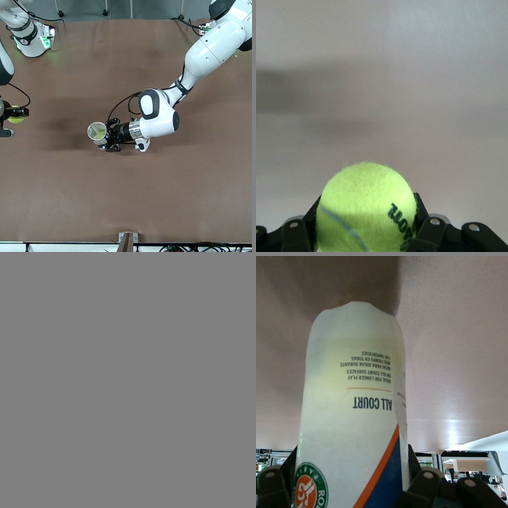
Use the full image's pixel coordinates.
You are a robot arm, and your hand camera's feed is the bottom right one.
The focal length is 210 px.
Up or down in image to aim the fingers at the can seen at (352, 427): up
